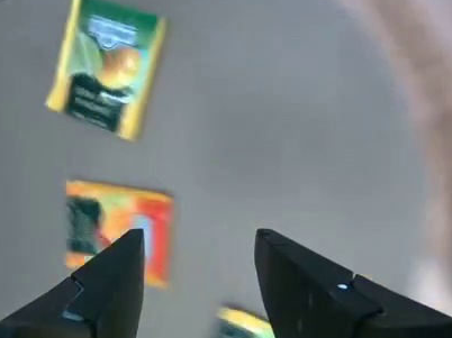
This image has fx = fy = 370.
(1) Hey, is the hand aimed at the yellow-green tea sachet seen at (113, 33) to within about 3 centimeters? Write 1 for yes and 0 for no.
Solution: 0
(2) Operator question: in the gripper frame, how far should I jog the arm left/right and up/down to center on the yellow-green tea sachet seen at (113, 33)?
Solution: left 4.8 centimeters / up 6.6 centimeters
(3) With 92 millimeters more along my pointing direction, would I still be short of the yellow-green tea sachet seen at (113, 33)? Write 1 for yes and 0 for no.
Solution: 1
